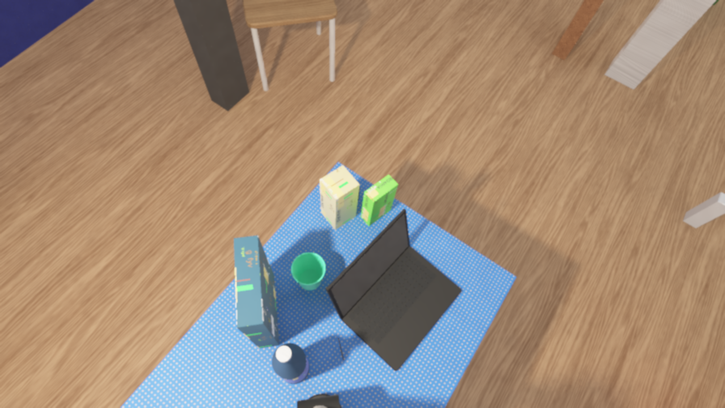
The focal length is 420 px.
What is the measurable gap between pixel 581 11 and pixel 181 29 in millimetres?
2319

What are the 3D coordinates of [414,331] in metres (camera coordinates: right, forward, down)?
(0.145, 1.176, 0.353)

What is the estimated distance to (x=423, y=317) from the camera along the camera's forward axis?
1.194 meters

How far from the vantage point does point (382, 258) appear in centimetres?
118.1

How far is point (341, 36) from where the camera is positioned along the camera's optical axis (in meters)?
2.617

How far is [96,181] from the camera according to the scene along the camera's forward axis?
2069 millimetres

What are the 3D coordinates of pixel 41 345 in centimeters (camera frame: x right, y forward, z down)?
(-130.6, 172.7, 57.5)

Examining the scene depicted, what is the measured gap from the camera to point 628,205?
2.207 meters

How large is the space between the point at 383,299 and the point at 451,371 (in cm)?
26.1

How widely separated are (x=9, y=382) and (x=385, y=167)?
182.8 centimetres

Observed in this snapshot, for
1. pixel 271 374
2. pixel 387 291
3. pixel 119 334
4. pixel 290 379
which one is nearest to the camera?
pixel 290 379

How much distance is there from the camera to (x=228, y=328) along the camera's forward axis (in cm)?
115.9

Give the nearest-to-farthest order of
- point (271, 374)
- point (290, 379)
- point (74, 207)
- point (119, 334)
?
point (290, 379)
point (271, 374)
point (119, 334)
point (74, 207)

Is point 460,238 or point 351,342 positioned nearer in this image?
point 351,342

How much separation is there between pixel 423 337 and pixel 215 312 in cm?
58.0

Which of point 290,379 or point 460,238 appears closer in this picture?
point 290,379

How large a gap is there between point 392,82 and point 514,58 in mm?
805

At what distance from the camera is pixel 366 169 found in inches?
86.60

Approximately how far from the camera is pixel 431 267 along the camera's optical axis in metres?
1.262

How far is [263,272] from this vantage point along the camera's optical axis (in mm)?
982

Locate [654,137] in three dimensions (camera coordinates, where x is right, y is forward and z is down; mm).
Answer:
(1664, 2421, -381)

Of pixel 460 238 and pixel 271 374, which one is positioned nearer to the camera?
pixel 271 374

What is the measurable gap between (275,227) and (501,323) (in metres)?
1.121
